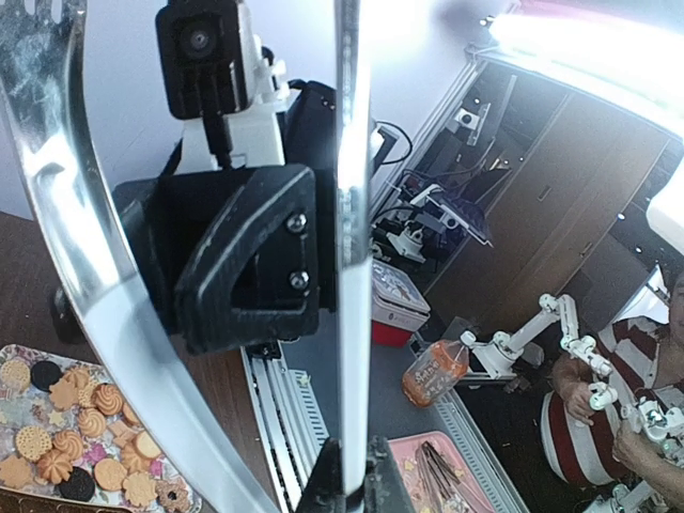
How far does the point at (605, 149) lie from the point of view of this shot?
2143 millimetres
depth of the point at (153, 29)
484 millimetres
Tell me the distance between the point at (241, 378) and the point at (165, 51).
560 millimetres
Out of the point at (579, 447) and the point at (241, 378), which is closer in?
the point at (241, 378)
How much distance separates the camera from the point at (300, 452)?
520 millimetres
How far would I have to move to get from the point at (224, 50) to the point at (300, 452) in a straight line?
556 millimetres
